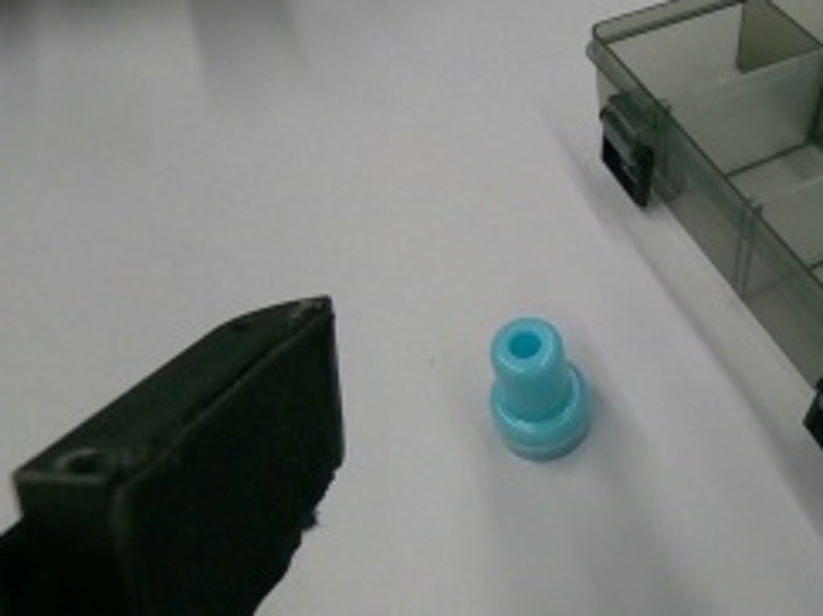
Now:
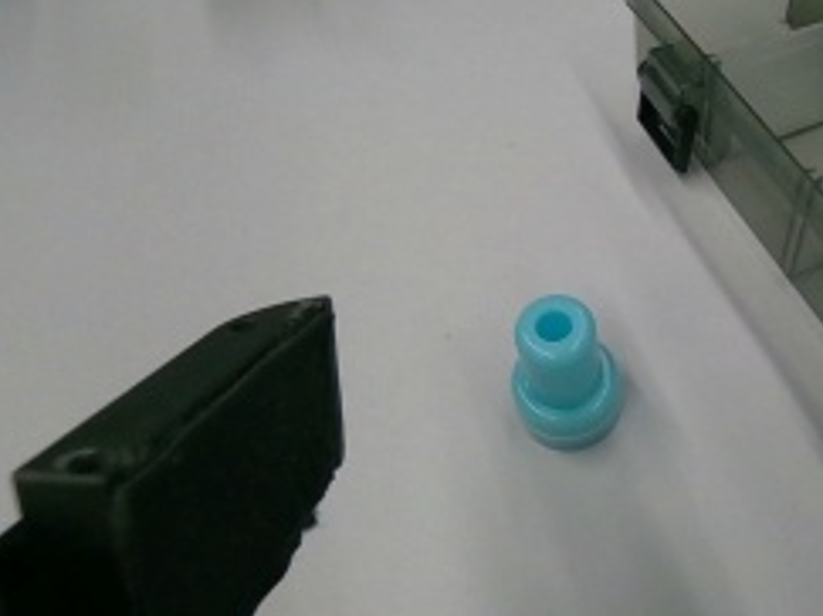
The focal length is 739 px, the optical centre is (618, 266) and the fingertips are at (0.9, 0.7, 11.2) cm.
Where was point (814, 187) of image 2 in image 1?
[755, 216]
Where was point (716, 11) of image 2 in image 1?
[670, 60]
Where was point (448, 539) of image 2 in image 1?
[435, 547]
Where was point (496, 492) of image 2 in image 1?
[478, 502]
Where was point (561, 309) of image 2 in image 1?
[531, 330]
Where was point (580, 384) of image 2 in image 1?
[551, 397]
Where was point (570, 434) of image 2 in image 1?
[545, 445]
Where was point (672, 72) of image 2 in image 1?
[629, 117]
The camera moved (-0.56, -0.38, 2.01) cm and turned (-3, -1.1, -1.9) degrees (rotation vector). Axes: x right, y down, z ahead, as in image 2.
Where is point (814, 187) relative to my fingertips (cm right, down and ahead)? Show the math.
Same point in image 1: (755, 216)
Lens distortion: small
With the camera's turn undone = (755, 216) rotated by (3, 1.1, 1.9) degrees = (773, 182)
Shift in x = 773 - 814 = -41 px
Pixels from centre = 773 - 618 = 155 px
Depth = (focal length * move right - pixels from centre * move ahead) / shift = (739 * (-0.56) - 155 * 2.01) / (-41) = (-413.84 - 311.55) / (-41) = -725.39 / (-41) = 17.7 cm
Right of the camera = (x - centre x) * depth / focal length = (814 - 618) * 17.7 / 739 = 4.7 cm
Down from the camera = (y - centre y) * depth / focal length = (187 - 266) * 17.7 / 739 = -1.9 cm
From the fingertips = (right, down, depth) - fingertips = (4.7, -1.9, 17.7) - (0.9, 0.7, 11.2) = (3.8, -2.6, 6.5) cm
If I closed now, would that point be between the fingertips? no
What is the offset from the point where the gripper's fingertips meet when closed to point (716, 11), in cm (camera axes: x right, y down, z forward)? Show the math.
Same point in image 1: (670, 60)
Lens distortion: small
With the camera's turn undone = (670, 60) rotated by (3, 1.1, 1.9) degrees = (693, 19)
Shift in x = 693 - 716 = -23 px
Pixels from centre = 693 - 618 = 75 px
Depth = (focal length * move right - pixels from centre * move ahead) / shift = (739 * (-0.56) - 75 * 2.01) / (-23) = (-413.84 - 150.75) / (-23) = -564.59 / (-23) = 24.5 cm
Right of the camera = (x - centre x) * depth / focal length = (716 - 618) * 24.5 / 739 = 3.2 cm
Down from the camera = (y - centre y) * depth / focal length = (11 - 266) * 24.5 / 739 = -8.5 cm
From the fingertips = (right, down, depth) - fingertips = (3.2, -8.5, 24.5) - (0.9, 0.7, 11.2) = (2.3, -9.2, 13.3) cm
If I closed now, would that point be between the fingertips? no
